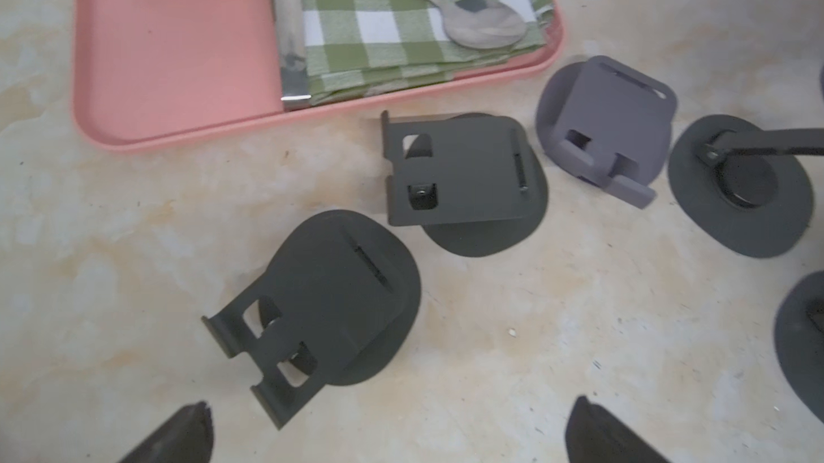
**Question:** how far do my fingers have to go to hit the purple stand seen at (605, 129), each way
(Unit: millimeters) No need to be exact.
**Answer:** 129 mm right, 24 mm up, 148 mm forward

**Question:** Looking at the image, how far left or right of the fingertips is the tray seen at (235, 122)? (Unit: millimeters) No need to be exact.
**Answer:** 87 mm left

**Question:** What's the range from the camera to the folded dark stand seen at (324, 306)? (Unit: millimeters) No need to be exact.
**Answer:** 185 mm

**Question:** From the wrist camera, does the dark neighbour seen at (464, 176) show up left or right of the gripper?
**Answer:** right

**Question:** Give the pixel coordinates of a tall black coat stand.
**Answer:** I can't see the tall black coat stand here.

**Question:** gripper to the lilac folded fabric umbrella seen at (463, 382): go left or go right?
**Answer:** I can't answer that: there isn't a lilac folded fabric umbrella in the photo.

